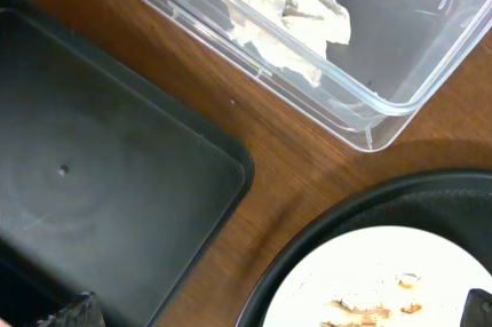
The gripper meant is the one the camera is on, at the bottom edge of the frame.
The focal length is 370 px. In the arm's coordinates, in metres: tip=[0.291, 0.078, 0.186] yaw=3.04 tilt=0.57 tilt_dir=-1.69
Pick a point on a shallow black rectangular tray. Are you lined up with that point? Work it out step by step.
Shallow black rectangular tray: at (85, 183)
Where the gripper would land: (282, 253)
Gap right in the picture: about -0.157 m
Gap up in the picture: about 0.052 m
Picture right, in the arm's axes = (cos(yaw), sin(yaw)) = (cos(3.04), sin(3.04)) = (-0.995, 0.101)
Picture up, in the arm's axes = (-sin(yaw), cos(yaw)) = (-0.101, -0.995)
Move = gap right * picture right + gap up * picture up = -0.157 * (-0.995, 0.101) + 0.052 * (-0.101, -0.995) = (0.151, -0.068) m
New position = tip + move = (0.291, 0.078) + (0.151, -0.068) = (0.442, 0.010) m
Distance to move = sqrt(0.151^2 + (-0.068)^2) = 0.166 m
Lined up (within 0.02 m)? 0.166 >= 0.02, so no
